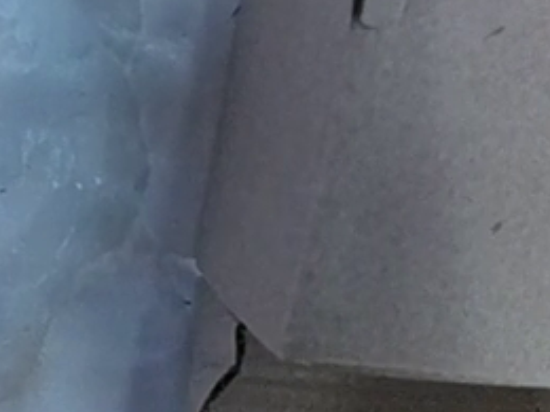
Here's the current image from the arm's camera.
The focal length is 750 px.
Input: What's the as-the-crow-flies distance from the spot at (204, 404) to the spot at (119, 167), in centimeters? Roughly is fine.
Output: 5 centimeters
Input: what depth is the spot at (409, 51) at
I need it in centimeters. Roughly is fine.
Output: 8 centimeters
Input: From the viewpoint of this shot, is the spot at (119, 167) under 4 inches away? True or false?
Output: false
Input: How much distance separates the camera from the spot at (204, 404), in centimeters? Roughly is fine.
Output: 13 centimeters
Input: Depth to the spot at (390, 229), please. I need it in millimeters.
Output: 77 millimeters
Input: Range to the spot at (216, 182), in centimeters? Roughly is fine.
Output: 12 centimeters
